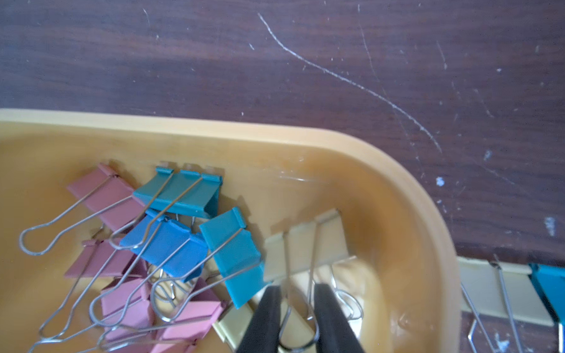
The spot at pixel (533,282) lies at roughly 10.9 centimeters from the camera.
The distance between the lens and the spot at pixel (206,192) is 14.4 centimeters.
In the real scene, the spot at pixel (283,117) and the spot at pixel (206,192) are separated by 7.1 centimeters, point to point.
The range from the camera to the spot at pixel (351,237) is 13.1 centimeters.
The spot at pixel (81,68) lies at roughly 18.5 centimeters from the camera.
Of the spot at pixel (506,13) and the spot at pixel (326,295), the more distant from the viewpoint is the spot at pixel (506,13).
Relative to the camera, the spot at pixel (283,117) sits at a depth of 14.7 centimeters.
